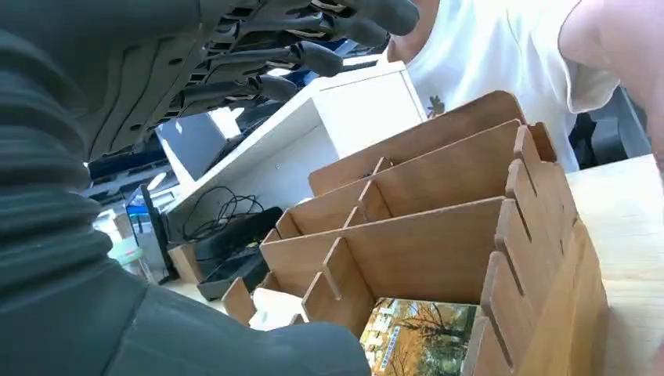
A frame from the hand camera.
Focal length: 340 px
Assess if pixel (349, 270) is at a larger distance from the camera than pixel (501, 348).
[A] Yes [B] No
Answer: A
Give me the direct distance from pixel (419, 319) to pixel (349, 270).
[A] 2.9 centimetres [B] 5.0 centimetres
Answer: B
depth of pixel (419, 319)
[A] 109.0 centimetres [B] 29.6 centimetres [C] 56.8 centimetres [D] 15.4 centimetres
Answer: D
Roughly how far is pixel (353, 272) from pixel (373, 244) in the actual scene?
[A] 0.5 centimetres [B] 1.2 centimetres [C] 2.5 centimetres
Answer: C
